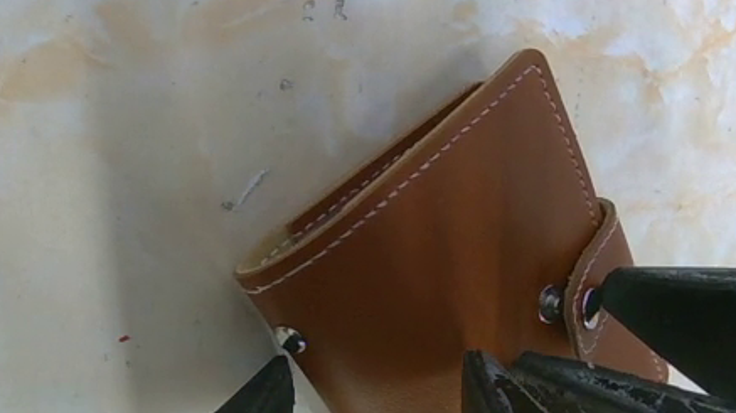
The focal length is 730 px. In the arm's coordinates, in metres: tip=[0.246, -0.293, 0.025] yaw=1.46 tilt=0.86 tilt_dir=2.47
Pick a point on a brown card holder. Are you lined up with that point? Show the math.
Brown card holder: at (448, 257)
Spot straight below the gripper: (379, 369)
Gap right in the picture: about 0.012 m
Gap up in the picture: about 0.024 m
Picture right, in the arm's axes = (cos(yaw), sin(yaw)) = (cos(1.46), sin(1.46)) = (0.111, 0.994)
Picture up, in the arm's axes = (-sin(yaw), cos(yaw)) = (-0.994, 0.111)
Move = gap right * picture right + gap up * picture up = 0.012 * (0.111, 0.994) + 0.024 * (-0.994, 0.111) = (-0.023, 0.015) m
New position = tip + move = (0.246, -0.293) + (-0.023, 0.015) = (0.223, -0.278) m
Distance to move = sqrt((-0.023)^2 + 0.015^2) = 0.027 m
Lined up (within 0.02 m)? 0.027 >= 0.02, so no
